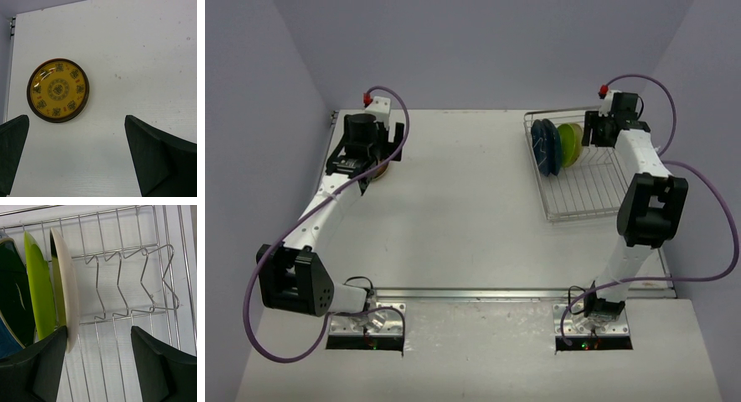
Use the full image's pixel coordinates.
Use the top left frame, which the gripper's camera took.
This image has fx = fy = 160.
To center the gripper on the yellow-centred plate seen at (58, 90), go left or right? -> left
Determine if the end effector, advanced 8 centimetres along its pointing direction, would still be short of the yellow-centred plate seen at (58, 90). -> yes
